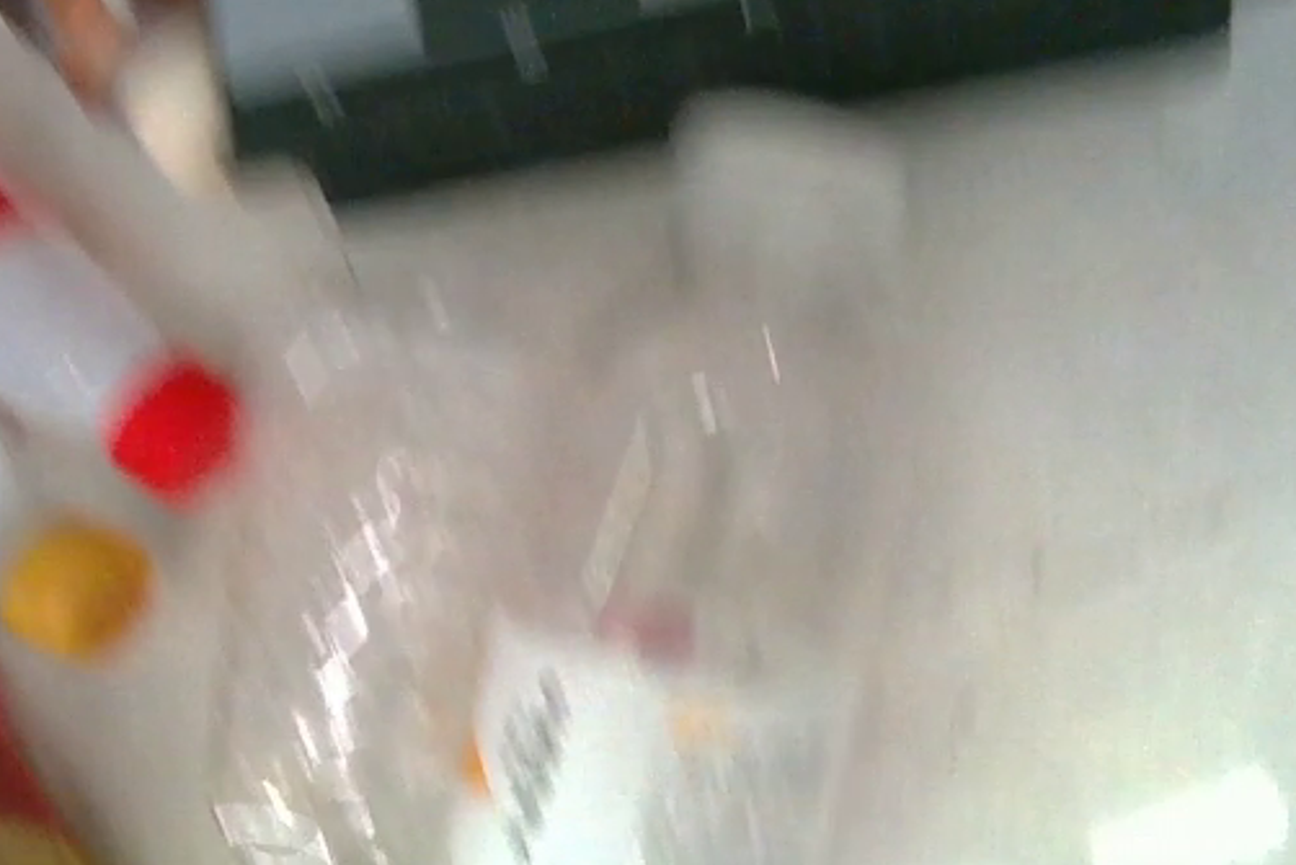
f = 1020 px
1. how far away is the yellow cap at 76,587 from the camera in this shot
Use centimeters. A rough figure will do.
Estimated at 21 centimeters.
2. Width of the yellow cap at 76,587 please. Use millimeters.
It's about 26 millimeters across.
